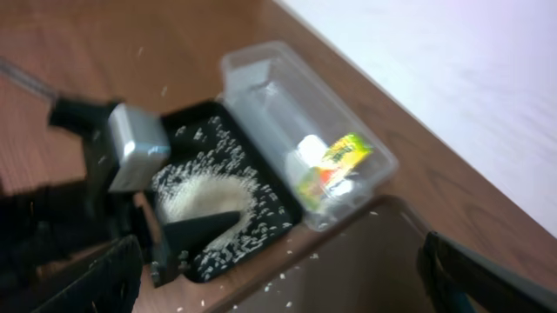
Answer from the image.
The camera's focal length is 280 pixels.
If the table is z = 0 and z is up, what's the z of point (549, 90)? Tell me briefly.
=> Its height is 19.2 centimetres.
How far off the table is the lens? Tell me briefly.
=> It's 40.6 centimetres up.
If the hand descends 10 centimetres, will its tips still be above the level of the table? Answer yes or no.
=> yes
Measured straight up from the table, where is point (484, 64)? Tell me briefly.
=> It's 17.2 centimetres up.
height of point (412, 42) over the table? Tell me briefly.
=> It's 13.0 centimetres up.
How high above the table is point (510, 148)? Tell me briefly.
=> Its height is 8.0 centimetres.
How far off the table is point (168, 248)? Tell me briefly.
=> It's 19.7 centimetres up.
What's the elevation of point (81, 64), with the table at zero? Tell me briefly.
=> Its height is 0.0 centimetres.
